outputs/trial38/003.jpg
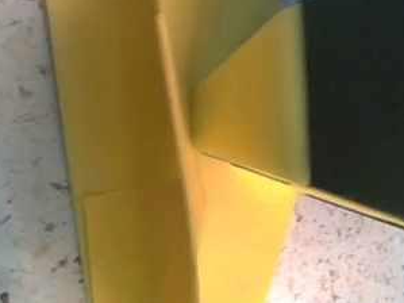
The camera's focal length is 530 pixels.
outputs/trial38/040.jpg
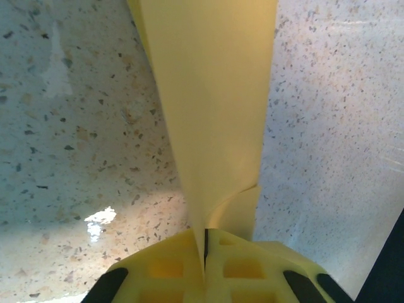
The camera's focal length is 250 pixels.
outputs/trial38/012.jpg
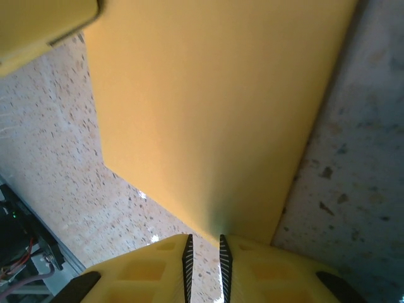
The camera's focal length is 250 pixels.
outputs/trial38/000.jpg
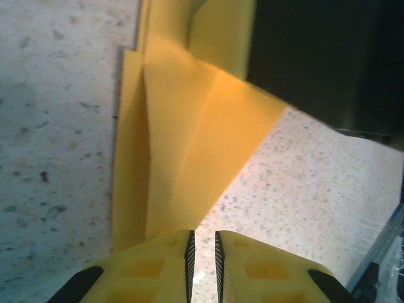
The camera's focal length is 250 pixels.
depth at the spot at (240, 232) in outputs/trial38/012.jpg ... 8.6 cm
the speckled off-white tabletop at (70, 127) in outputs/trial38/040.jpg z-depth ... 7.8 cm
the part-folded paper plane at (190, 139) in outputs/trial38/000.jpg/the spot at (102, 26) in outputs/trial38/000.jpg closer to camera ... The spot at (102, 26) in outputs/trial38/000.jpg
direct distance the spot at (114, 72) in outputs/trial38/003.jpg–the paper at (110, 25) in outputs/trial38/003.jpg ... 1.2 cm
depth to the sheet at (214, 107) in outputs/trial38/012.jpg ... 7.1 cm
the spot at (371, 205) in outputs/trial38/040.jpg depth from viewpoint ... 34.9 cm
